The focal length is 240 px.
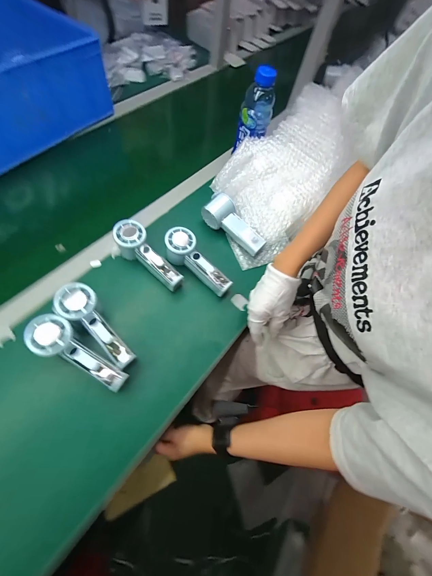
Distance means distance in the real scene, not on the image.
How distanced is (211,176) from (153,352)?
45.2 cm

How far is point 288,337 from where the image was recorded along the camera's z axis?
1.402 ft

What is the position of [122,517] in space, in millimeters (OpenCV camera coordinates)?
(-330, 815, 855)

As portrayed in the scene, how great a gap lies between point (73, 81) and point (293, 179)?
1.888 feet

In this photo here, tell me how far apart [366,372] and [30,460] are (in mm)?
519

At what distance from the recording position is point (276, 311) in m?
0.377

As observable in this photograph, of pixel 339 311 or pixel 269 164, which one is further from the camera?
pixel 269 164

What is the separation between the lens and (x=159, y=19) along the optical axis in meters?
0.736

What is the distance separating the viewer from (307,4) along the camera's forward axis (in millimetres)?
1087

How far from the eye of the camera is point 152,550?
0.832 metres

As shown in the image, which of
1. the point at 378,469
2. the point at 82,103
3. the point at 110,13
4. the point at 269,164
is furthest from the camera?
the point at 110,13

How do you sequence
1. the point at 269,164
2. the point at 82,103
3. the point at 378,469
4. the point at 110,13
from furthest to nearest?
the point at 110,13 > the point at 82,103 > the point at 269,164 > the point at 378,469

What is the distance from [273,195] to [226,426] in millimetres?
467

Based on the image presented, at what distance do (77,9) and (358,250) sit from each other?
3.876 ft

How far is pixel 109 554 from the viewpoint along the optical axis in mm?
789

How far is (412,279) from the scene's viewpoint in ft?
0.641

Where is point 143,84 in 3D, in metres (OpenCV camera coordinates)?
(-0.228, -0.641, 0.759)

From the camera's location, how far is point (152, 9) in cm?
70.4

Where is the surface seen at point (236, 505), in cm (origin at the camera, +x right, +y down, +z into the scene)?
(8.3, 86.5, 95.7)

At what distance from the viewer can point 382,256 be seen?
0.695ft

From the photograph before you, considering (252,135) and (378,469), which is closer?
(378,469)

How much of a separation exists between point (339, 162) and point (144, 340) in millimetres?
580

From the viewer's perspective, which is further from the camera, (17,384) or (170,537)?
(170,537)
